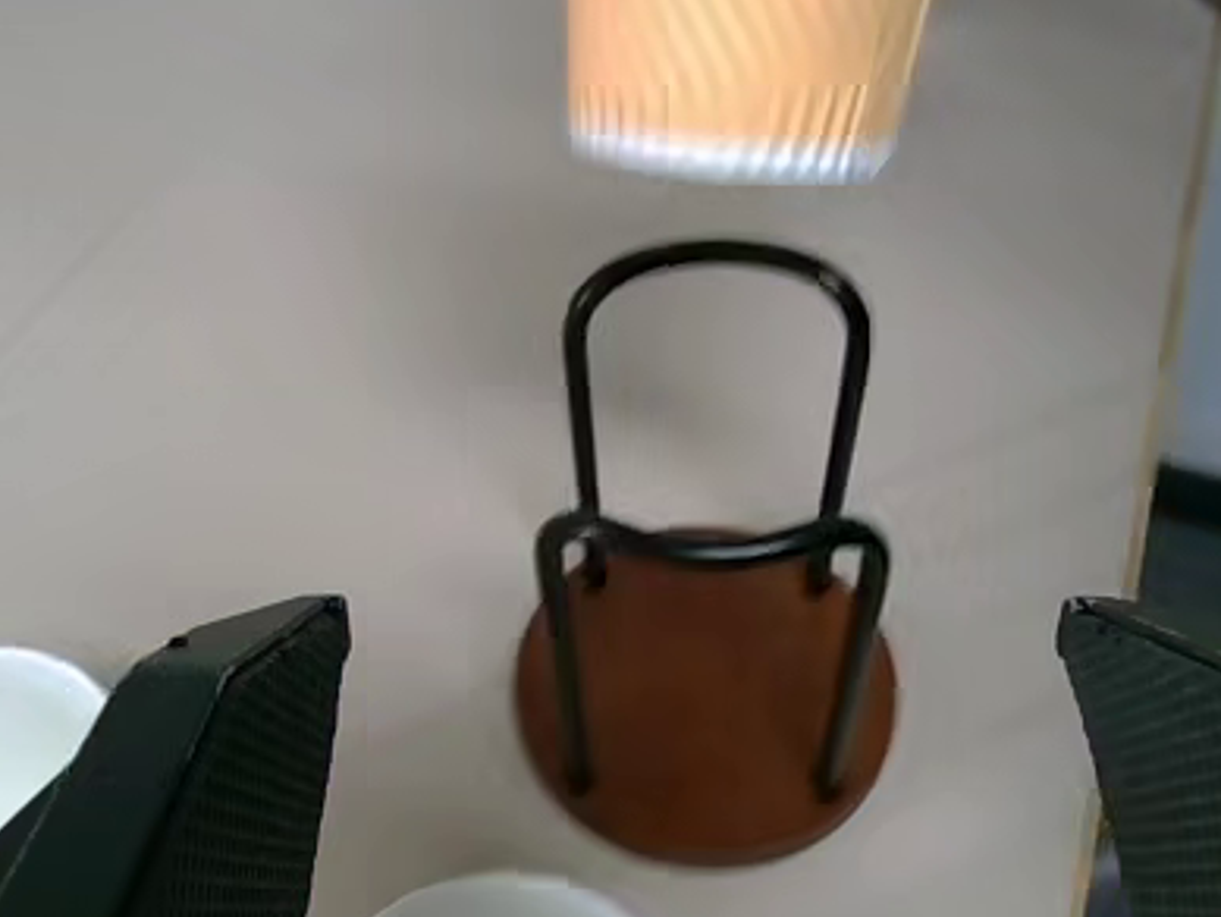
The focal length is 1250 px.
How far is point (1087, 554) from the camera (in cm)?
36.8
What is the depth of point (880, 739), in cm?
33.2
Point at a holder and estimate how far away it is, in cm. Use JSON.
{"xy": [726, 717], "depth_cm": 33.8}
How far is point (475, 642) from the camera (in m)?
0.364
